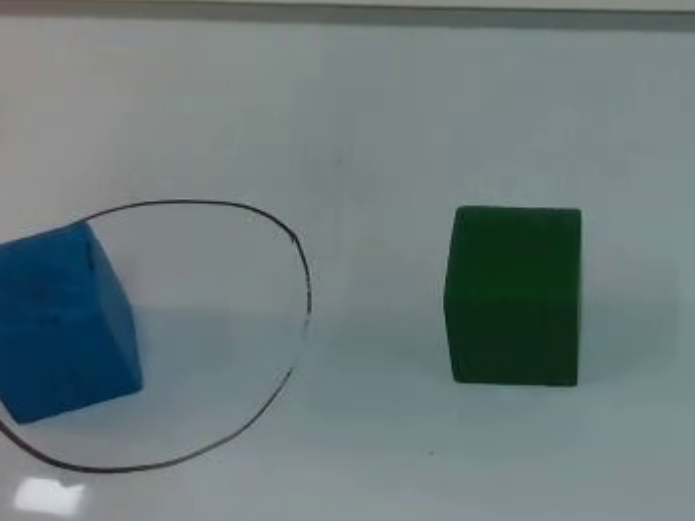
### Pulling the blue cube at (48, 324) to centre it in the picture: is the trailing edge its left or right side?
left

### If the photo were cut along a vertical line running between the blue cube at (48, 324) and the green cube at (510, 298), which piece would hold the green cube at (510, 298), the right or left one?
right

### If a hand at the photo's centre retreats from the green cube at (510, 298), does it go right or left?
left

